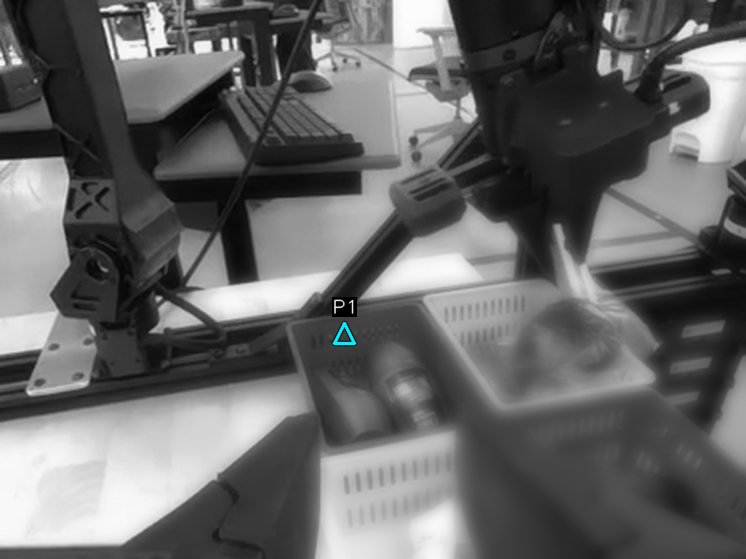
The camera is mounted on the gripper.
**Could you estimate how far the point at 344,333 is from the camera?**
Roughly 0.467 m

